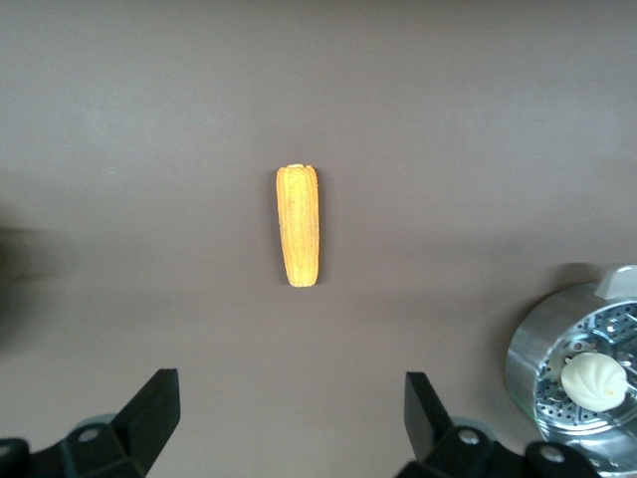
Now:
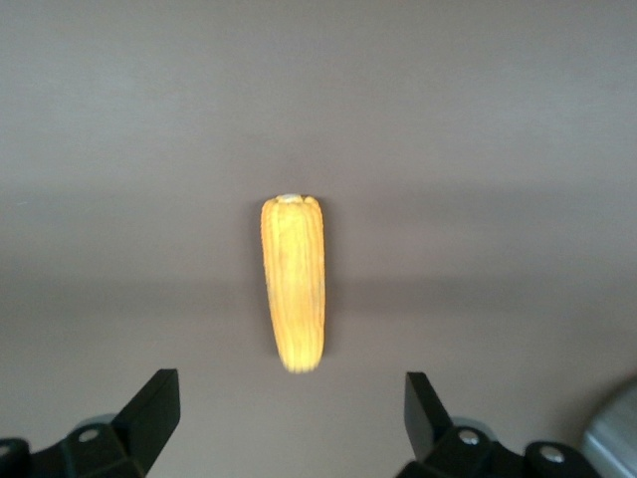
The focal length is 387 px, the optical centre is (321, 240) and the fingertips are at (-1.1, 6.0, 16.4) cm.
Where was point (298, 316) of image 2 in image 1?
[300, 244]
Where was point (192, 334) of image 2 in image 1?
[224, 266]
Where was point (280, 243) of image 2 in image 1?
[289, 193]
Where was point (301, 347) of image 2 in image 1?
[302, 266]
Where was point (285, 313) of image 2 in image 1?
[292, 242]
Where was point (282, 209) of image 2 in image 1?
[290, 171]
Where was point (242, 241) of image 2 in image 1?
[262, 198]
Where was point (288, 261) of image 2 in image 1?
[294, 205]
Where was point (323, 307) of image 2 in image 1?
[318, 240]
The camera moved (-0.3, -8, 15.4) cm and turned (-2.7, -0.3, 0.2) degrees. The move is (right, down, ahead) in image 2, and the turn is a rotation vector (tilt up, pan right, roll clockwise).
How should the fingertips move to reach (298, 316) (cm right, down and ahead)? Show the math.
Same point in image 1: (300, 244)
Lens distortion: small
Corrected for the turn = (300, 244) rotated by (2.7, 0.3, -0.2) degrees = (302, 226)
Disparity in y = 226 - 316 = -90 px
Pixels from centre = 226 - 240 = -14 px
Depth = (focal length * move down - pixels from centre * move ahead) / disparity = (387 * (-8) - (-14) * 15.4) / (-90) = (-3096 - (-215.6)) / (-90) = -2880.4 / (-90) = 32.0 cm
Right of the camera = (x - centre x) * depth / focal length = (298 - 321) * 32.0 / 387 = -1.9 cm
Down from the camera = (y - centre y) * depth / focal length = (316 - 240) * 32.0 / 387 = 6.3 cm
From the fingertips = (right, down, depth) - fingertips = (-1.9, 6.3, 32.0) - (-1.1, 6.0, 16.4) = (-0.8, 0.3, 15.6) cm
Between the fingers? no
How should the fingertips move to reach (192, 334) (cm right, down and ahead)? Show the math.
Same point in image 1: (224, 266)
Lens distortion: small
Corrected for the turn = (224, 266) rotated by (2.7, 0.3, -0.2) degrees = (226, 248)
Disparity in y = 248 - 334 = -86 px
Pixels from centre = 248 - 240 = 8 px
Depth = (focal length * move down - pixels from centre * move ahead) / disparity = (387 * (-8) - 8 * 15.4) / (-86) = (-3096 - 123.2) / (-86) = -3219.2 / (-86) = 37.4 cm
Right of the camera = (x - centre x) * depth / focal length = (192 - 321) * 37.4 / 387 = -12.5 cm
Down from the camera = (y - centre y) * depth / focal length = (334 - 240) * 37.4 / 387 = 9.1 cm
From the fingertips = (right, down, depth) - fingertips = (-12.5, 9.1, 37.4) - (-1.1, 6.0, 16.4) = (-11.4, 3.1, 21.0) cm
Between the fingers? no
